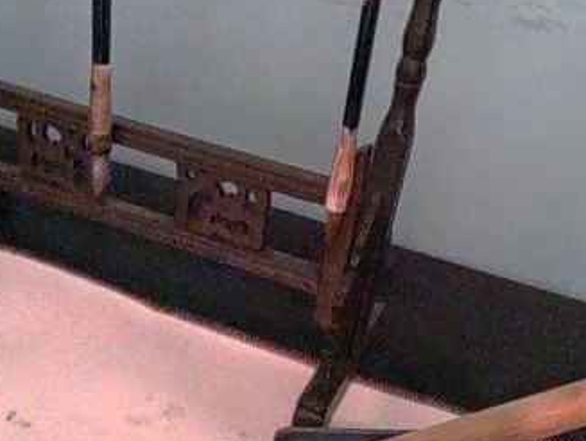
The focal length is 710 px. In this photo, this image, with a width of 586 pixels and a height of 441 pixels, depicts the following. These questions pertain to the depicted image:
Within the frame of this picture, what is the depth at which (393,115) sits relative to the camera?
293mm

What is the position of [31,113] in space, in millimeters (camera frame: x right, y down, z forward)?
(-130, -53, 367)

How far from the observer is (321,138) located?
496 mm

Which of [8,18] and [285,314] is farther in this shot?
[8,18]

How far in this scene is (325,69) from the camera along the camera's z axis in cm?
47.4

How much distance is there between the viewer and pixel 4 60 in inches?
22.81

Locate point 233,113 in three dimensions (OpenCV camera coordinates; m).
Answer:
(-0.041, -0.076, 0.516)

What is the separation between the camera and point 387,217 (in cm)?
30.8

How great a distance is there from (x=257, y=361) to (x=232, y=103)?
0.216 m

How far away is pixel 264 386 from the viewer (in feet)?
1.151

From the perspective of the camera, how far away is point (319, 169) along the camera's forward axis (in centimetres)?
50.5

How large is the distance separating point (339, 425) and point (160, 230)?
131 mm

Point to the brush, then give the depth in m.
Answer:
(468, 434), 0.209 m

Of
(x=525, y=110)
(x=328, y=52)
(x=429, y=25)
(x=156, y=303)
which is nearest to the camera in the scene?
(x=429, y=25)

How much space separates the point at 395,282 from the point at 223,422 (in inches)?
6.66

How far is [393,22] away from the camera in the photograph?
445 millimetres

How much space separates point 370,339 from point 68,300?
0.167m

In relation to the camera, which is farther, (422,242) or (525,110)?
(422,242)
